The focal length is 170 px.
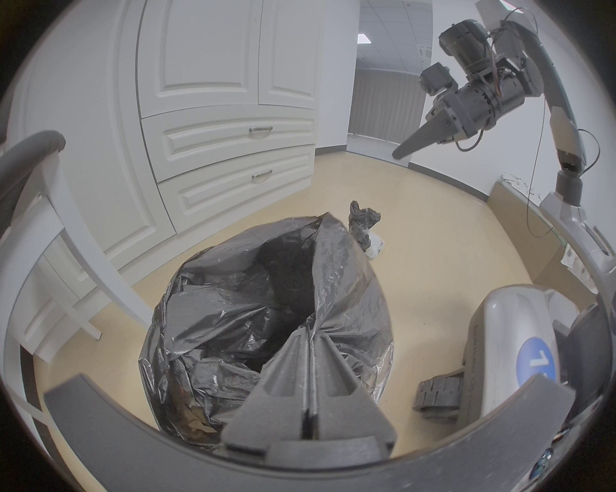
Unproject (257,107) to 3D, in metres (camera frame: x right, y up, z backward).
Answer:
(-0.181, 0.505, -0.476)

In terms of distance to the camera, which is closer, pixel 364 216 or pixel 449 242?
pixel 364 216

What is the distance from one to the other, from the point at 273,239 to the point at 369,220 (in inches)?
15.60

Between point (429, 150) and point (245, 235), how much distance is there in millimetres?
2346

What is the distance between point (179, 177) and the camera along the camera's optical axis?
39.8cm

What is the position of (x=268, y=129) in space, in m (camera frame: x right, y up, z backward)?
(-0.152, 0.460, -0.557)

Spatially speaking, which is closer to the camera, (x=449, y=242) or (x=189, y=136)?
(x=189, y=136)

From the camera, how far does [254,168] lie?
24.26 inches

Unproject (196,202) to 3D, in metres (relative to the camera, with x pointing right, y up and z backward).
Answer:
(-0.371, 0.149, -0.484)

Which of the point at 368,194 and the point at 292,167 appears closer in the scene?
the point at 292,167

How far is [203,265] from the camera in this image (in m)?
0.158

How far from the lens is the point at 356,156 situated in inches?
80.03

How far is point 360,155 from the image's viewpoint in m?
2.162

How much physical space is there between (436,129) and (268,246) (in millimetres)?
219

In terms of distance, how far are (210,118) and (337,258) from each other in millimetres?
559

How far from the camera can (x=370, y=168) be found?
1.549 meters

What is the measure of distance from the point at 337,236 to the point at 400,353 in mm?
348

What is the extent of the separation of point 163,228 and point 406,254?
0.853m

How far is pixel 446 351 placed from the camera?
0.997 ft

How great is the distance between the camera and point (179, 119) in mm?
310

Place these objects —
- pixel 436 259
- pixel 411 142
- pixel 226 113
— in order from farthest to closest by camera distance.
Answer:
pixel 436 259 → pixel 226 113 → pixel 411 142

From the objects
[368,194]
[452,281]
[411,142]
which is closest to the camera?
[411,142]

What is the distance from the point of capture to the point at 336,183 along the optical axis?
1102mm
